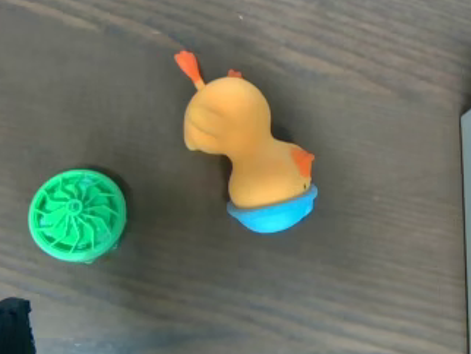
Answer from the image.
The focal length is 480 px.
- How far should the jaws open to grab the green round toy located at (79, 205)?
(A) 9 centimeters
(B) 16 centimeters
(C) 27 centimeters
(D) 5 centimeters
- D
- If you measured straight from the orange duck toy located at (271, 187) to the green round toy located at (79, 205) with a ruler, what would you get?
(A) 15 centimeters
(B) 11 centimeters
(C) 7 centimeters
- B
